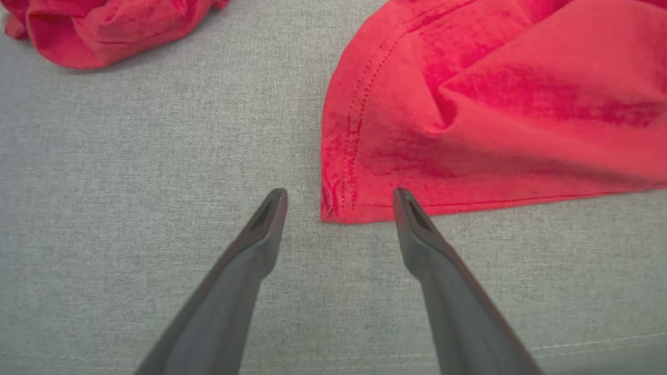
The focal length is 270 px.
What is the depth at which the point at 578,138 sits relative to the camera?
5.11 inches

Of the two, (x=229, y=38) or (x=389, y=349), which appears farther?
(x=229, y=38)

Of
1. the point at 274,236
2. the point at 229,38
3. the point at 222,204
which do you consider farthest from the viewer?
the point at 229,38

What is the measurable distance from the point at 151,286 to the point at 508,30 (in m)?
0.235

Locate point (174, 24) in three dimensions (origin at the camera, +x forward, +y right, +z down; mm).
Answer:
(145, -91, -94)

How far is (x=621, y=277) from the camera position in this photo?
140 millimetres

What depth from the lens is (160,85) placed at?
0.497 ft

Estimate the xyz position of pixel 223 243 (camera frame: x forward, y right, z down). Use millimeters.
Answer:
(135, -56, 28)

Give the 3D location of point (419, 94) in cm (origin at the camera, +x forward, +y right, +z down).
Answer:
(11.2, 3.7, -4.0)

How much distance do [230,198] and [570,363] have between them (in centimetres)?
20.7

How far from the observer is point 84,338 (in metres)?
0.128

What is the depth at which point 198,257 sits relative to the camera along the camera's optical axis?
0.439ft

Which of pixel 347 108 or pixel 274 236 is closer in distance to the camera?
pixel 274 236

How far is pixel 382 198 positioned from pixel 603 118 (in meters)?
0.122

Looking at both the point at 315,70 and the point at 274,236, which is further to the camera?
the point at 315,70

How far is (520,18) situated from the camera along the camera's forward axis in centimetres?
14.5

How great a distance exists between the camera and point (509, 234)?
140 millimetres

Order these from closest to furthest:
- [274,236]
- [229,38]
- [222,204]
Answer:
1. [274,236]
2. [222,204]
3. [229,38]

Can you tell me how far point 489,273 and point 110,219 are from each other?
200 mm

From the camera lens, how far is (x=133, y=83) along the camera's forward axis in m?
0.152

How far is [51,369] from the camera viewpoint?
126 mm

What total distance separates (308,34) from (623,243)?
219 mm

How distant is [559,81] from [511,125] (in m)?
0.040
